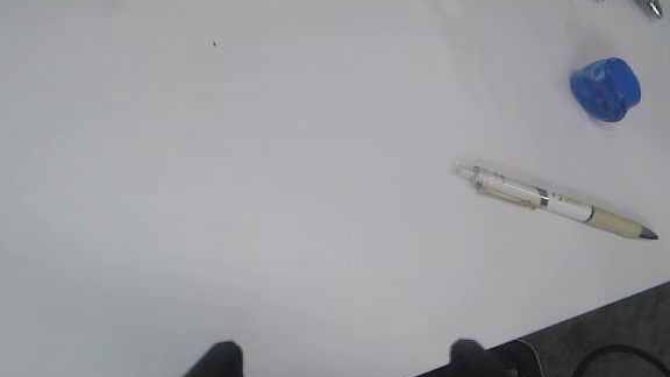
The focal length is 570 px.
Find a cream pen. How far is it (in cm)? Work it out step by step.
Position in the image: (557, 201)
Edge pixels: (456, 172), (656, 239)
Size in the image = √((656 - 456)² + (239 - 172)²) = 211 px
Real size ≈ 14.7 cm
Distance = focal length · real size / size in the image = 570 · 14.7 / 211 = 39.7 cm
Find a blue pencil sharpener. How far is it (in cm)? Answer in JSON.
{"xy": [606, 89], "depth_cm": 36.8}
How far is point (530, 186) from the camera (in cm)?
37.1
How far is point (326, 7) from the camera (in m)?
0.357
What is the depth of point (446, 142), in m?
0.369
